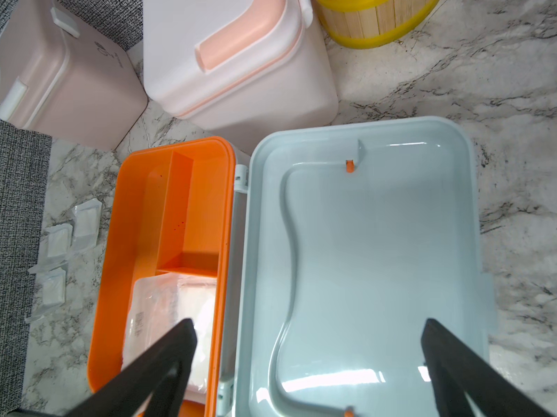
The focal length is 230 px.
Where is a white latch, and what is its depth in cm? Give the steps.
Position in the image: (240, 168)
Endpoints: (241, 164), (241, 192)
Size in the image = 192 − 164 = 28 px
Physical size ≈ 2.1 cm
Distance = focal length × physical size / size in the image = 230 × 2.1 / 28 = 17.2 cm
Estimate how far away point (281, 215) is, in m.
0.191
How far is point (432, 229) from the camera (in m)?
0.166
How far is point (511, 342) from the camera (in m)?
0.203
